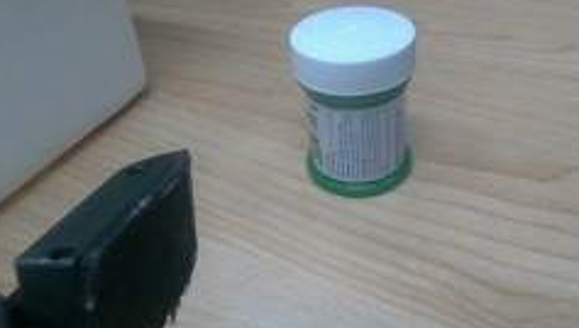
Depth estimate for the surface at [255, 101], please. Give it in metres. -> 0.245
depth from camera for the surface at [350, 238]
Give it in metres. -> 0.172
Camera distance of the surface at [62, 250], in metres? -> 0.066
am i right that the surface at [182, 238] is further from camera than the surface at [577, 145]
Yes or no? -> no
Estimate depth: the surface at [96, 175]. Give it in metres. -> 0.215
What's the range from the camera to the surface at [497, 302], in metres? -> 0.146
